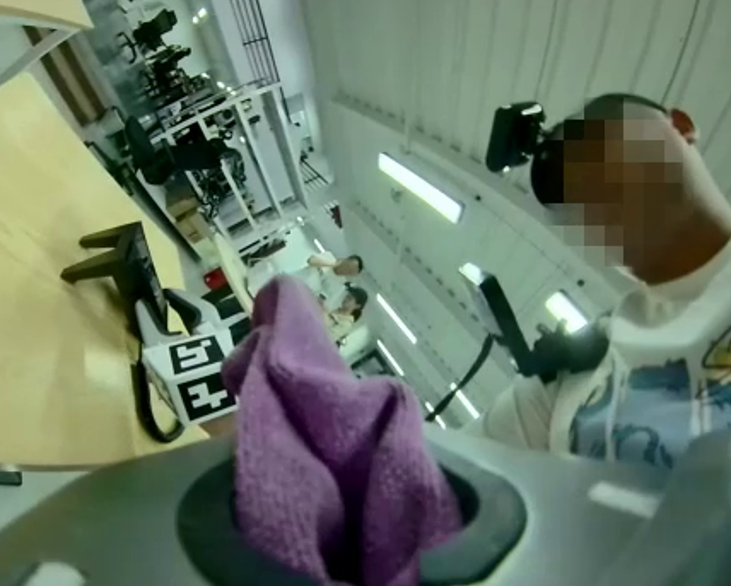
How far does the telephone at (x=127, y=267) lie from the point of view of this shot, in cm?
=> Estimated at 24.3 centimeters.
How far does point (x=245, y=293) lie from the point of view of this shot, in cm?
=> Estimated at 129.8 centimeters.
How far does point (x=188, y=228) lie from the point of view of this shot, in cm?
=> Estimated at 232.8 centimeters.
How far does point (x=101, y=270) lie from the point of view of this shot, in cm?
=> Estimated at 22.7 centimeters.
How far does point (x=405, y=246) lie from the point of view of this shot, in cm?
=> Estimated at 361.5 centimeters.
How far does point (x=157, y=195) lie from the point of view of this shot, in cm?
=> Estimated at 203.9 centimeters.
